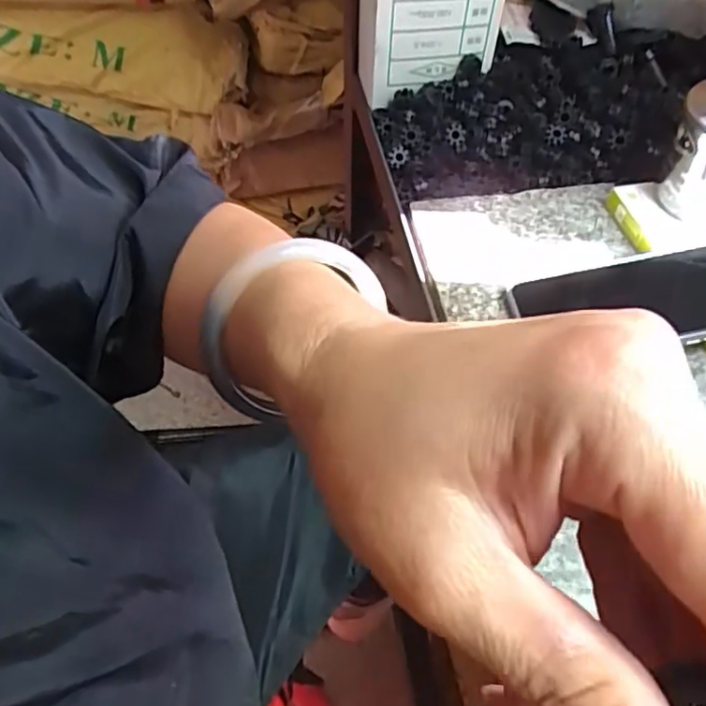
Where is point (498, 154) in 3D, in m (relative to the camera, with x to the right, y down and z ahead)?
(0.134, -0.182, 0.572)

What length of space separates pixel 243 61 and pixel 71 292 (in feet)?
3.175

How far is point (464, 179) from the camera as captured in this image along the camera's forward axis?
56.0 cm

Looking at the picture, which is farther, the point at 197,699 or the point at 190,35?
the point at 190,35

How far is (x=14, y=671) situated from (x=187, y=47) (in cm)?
104.7

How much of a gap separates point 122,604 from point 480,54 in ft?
1.753

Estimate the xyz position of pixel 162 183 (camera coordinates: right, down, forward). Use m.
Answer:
(-0.083, -0.074, 0.281)

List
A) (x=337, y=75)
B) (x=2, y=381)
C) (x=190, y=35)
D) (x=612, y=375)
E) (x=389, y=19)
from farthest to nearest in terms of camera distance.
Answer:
(x=337, y=75)
(x=190, y=35)
(x=389, y=19)
(x=2, y=381)
(x=612, y=375)

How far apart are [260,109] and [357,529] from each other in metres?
1.131

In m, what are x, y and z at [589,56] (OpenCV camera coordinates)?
(0.223, -0.280, 0.580)

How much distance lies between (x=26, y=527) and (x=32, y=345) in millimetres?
66

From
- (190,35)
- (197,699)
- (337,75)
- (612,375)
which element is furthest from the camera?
(337,75)

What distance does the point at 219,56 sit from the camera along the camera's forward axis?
1.062 m

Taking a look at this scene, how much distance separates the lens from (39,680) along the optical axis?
0.713ft

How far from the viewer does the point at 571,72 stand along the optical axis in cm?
56.9

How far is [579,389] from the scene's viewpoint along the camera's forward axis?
0.105 metres

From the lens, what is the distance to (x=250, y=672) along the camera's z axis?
0.382m

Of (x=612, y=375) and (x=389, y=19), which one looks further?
(x=389, y=19)

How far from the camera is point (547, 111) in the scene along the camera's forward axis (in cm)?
56.9

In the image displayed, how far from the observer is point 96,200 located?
0.273 m

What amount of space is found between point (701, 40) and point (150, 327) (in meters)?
0.600

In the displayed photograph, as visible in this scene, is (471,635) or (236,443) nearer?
(471,635)

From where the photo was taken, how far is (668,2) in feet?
1.787
